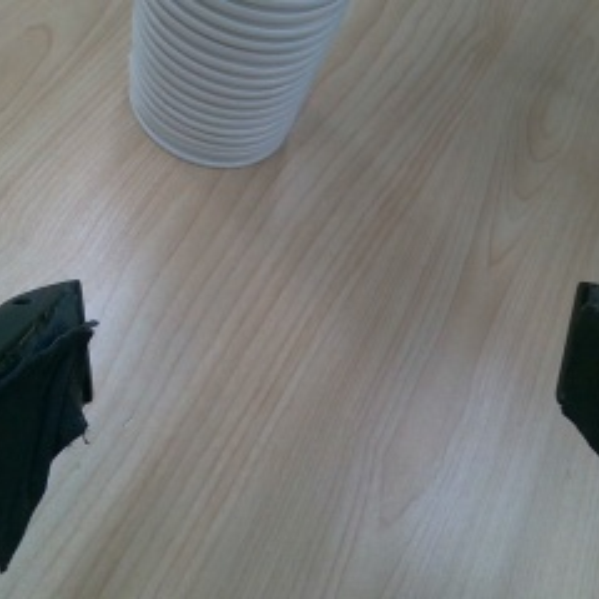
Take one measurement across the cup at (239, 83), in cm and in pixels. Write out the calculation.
Actual size ≈ 7.1 cm
Edge pixels: (131, 83), (313, 83)
Size in the image = 313 - 131 = 182 px
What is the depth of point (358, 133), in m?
0.256
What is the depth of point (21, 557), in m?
0.158
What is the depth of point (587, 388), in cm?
8.1
